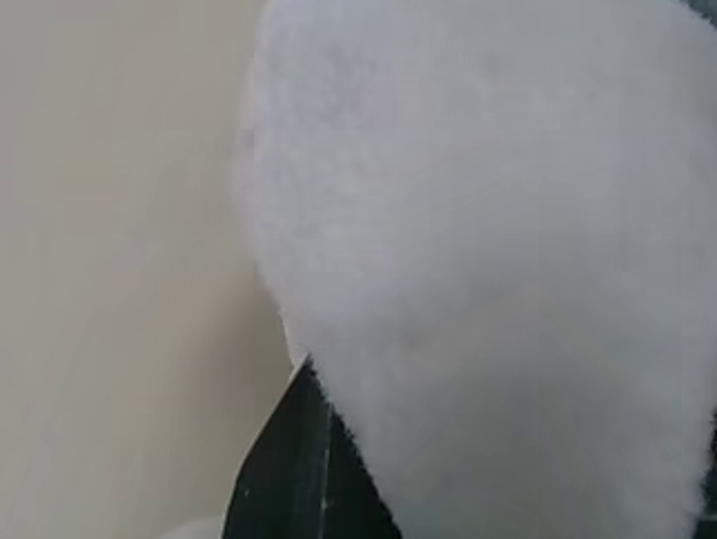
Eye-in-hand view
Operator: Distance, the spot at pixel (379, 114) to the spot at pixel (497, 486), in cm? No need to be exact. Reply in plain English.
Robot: Taking depth into account, the spot at pixel (379, 114) and the spot at pixel (497, 486) are 3 cm apart.
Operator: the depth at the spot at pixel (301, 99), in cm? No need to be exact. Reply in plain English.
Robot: The spot at pixel (301, 99) sits 7 cm from the camera.
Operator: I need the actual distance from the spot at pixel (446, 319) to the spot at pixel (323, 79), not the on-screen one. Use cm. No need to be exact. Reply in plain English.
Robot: From the spot at pixel (446, 319) to the spot at pixel (323, 79) it is 2 cm.
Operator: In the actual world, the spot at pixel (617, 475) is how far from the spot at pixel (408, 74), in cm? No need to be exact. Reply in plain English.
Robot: The Euclidean distance from the spot at pixel (617, 475) to the spot at pixel (408, 74) measures 3 cm.
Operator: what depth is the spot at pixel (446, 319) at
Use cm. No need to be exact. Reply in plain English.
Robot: The image puts the spot at pixel (446, 319) at a depth of 6 cm.
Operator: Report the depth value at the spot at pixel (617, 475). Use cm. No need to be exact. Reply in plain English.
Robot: By my estimate, the spot at pixel (617, 475) is 6 cm from the camera.
